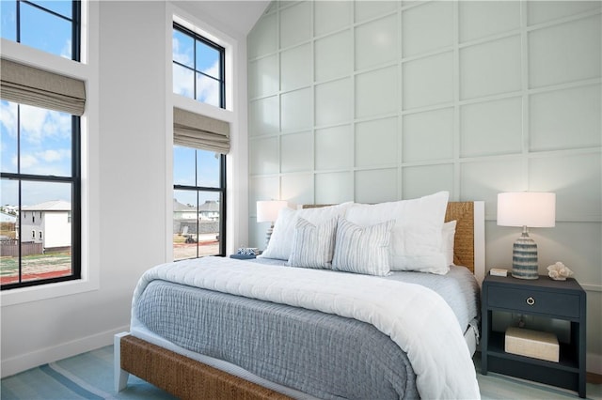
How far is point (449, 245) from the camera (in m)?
2.71
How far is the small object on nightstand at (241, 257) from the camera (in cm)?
334.2
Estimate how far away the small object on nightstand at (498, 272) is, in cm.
249.4
